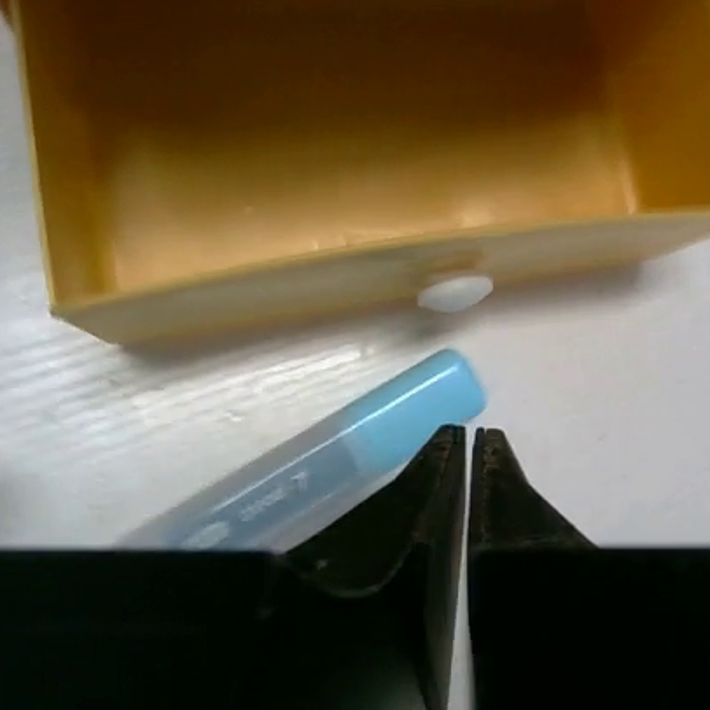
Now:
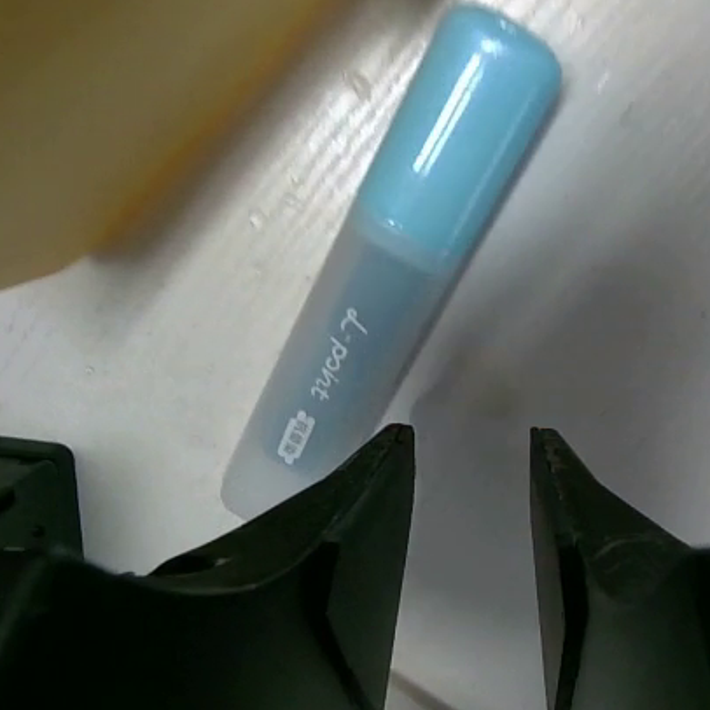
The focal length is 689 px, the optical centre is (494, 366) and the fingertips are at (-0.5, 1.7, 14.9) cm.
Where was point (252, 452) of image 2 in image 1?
[149, 540]
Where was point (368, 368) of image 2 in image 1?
[290, 512]
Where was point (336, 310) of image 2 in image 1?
[294, 466]
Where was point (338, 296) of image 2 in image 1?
[301, 458]
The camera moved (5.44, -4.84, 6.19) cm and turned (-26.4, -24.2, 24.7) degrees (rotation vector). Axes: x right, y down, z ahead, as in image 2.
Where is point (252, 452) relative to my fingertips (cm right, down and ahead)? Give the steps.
Same point in image 1: (149, 540)
Lens distortion: small
Corrected for the turn = (149, 540) rotated by (26.4, 24.2, -24.7) degrees = (492, 275)
Parallax in x = 492 - 252 = 240 px
Pixels from centre = 492 - 494 = -2 px
Depth = (focal length × move right - pixels from centre × move ahead) / parallax = (689 × 5.44 - (-2) × 6.19) / 240 = (3748.16 - (-12.38)) / 240 = 3760.54 / 240 = 15.7 cm
Right of the camera = (x - centre x) × depth / focal length = (252 - 494) × 15.7 / 689 = -5.5 cm
Down from the camera = (y - centre y) × depth / focal length = (452 - 366) × 15.7 / 689 = 2.0 cm
Offset = (right, down, depth) - fingertips = (-5.5, 2.0, 15.7) - (-0.5, 1.7, 14.9) = (-5.0, 0.3, 0.8) cm
Between the fingers? no
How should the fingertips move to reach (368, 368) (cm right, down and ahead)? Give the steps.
Same point in image 1: (290, 512)
Lens distortion: small
Corrected for the turn = (290, 512) rotated by (26.4, 24.2, -24.7) degrees = (592, 202)
Parallax in x = 592 - 368 = 224 px
Pixels from centre = 592 - 494 = 98 px
Depth = (focal length × move right - pixels from centre × move ahead) / parallax = (689 × 5.44 - 98 × 6.19) / 224 = (3748.16 - 606.62) / 224 = 3141.54 / 224 = 14.0 cm
Right of the camera = (x - centre x) × depth / focal length = (368 - 494) × 14.0 / 689 = -2.6 cm
Down from the camera = (y - centre y) × depth / focal length = (368 - 366) × 14.0 / 689 = 0.0 cm
Offset = (right, down, depth) - fingertips = (-2.6, 0.0, 14.0) - (-0.5, 1.7, 14.9) = (-2.1, -1.7, -0.9) cm
Between the fingers? maybe
